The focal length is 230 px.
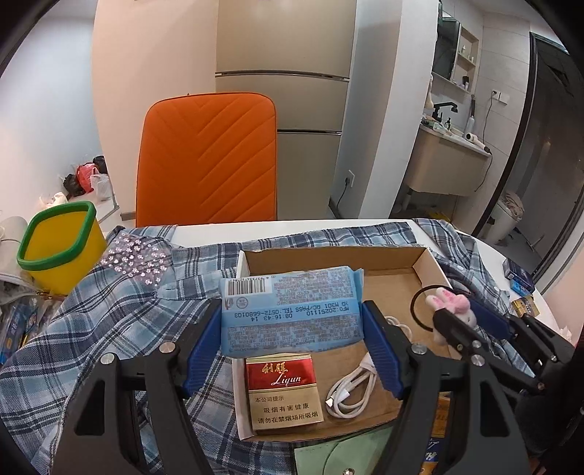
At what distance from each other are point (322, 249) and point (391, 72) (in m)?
1.05

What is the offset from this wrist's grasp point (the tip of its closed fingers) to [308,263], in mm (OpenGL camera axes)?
(20, 12, -124)

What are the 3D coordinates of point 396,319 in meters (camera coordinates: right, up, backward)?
(0.122, -0.087, -0.228)

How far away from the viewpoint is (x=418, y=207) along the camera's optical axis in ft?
6.18

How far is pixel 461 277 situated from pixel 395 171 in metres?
1.04

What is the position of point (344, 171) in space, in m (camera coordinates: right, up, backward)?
(0.356, 0.482, -1.420)

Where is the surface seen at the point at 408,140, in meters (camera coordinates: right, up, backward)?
(0.630, 0.552, -0.992)

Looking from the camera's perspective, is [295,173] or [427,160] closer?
[295,173]

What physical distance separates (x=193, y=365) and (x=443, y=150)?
4.819 ft

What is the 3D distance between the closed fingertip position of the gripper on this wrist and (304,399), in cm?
8.8

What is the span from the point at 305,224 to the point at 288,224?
2.7 centimetres

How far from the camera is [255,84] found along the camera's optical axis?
66.4 cm

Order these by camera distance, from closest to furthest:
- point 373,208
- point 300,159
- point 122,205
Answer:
point 300,159 → point 373,208 → point 122,205

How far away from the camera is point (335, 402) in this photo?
15.1 centimetres

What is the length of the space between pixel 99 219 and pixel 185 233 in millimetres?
1871

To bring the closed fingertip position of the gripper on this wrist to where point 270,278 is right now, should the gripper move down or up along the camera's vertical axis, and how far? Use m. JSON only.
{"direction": "up", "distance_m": 0.018}

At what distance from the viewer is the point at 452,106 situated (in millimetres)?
1056

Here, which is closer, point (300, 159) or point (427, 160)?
point (300, 159)

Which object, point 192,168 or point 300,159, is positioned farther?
point 300,159

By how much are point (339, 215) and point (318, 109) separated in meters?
0.87

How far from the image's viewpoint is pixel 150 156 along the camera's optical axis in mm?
441

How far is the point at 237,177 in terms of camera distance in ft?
1.53

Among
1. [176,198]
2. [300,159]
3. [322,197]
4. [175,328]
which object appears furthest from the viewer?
[322,197]

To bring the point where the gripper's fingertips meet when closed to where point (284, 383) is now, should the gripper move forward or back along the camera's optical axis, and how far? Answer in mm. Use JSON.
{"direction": "forward", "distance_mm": 23}

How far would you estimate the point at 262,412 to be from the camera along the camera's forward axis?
135 millimetres

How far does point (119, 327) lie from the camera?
155 mm

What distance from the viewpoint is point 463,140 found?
107.5cm
